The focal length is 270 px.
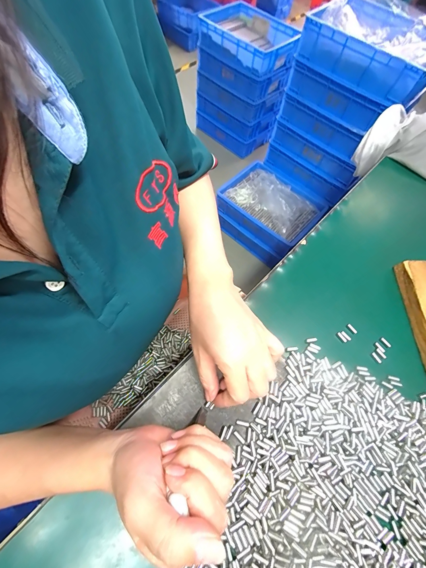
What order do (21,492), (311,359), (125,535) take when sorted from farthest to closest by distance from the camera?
(311,359)
(125,535)
(21,492)

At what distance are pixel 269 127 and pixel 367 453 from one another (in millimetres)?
1573

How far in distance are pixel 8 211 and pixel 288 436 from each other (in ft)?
0.95

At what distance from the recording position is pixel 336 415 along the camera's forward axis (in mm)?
276

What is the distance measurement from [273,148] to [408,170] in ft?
2.58

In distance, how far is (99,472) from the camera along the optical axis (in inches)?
7.68

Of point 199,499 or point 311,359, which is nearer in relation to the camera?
point 199,499

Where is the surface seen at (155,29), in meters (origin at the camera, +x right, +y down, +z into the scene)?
(-0.044, -0.196, 0.207)

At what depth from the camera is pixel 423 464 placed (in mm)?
258

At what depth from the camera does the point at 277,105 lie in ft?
4.40

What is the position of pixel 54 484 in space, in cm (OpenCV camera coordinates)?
(-11.7, 14.8, 19.8)

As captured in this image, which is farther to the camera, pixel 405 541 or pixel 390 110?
pixel 390 110

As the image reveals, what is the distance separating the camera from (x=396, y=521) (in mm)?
245

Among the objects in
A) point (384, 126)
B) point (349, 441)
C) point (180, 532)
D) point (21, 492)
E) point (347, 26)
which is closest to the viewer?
point (180, 532)

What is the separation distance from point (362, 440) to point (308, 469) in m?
0.06

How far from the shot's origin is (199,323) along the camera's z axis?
25.2cm

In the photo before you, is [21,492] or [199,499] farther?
[21,492]

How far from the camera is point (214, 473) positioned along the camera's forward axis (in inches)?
6.76

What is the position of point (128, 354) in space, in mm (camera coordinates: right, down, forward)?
(-72, 60, 227)

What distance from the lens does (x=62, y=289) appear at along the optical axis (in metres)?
0.18

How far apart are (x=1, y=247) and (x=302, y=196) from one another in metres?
1.20

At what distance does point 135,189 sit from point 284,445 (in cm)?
26.5

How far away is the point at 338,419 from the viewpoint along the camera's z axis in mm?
273
